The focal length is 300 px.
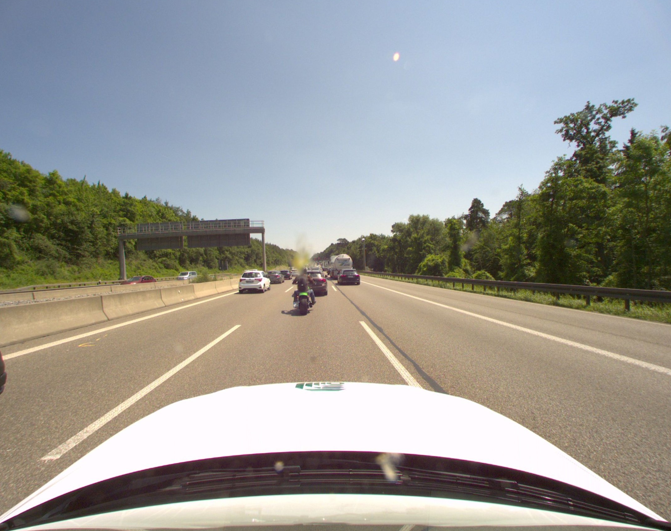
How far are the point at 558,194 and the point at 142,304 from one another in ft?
96.7

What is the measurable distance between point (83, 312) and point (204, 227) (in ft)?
127

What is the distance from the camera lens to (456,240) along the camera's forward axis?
153ft

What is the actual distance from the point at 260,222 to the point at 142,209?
45.9 metres

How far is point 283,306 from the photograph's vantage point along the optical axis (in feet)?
41.8

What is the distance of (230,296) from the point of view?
58.1ft

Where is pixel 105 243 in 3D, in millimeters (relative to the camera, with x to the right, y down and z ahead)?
(-40277, -3820, 49887)

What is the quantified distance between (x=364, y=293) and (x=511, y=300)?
761 cm

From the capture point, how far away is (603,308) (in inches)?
422

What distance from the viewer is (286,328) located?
7769 millimetres

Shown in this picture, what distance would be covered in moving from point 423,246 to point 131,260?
55226 millimetres

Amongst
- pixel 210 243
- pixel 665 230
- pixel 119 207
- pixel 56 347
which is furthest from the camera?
pixel 119 207

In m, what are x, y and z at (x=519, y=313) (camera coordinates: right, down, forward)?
(5.87, 1.51, 10.08)

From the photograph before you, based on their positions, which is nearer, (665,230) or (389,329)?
(389,329)

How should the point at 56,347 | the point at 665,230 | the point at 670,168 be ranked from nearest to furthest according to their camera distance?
1. the point at 56,347
2. the point at 670,168
3. the point at 665,230

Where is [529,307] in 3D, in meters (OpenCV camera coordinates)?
(7.12, 1.52, 11.65)

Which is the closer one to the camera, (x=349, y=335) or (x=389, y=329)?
(x=349, y=335)

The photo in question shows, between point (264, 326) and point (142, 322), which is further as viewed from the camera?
point (142, 322)

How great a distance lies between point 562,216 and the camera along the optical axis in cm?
2515

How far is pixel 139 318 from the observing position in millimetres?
9716

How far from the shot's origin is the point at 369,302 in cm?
1349

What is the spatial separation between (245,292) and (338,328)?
14.6 m

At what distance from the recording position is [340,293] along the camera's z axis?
18.4 meters
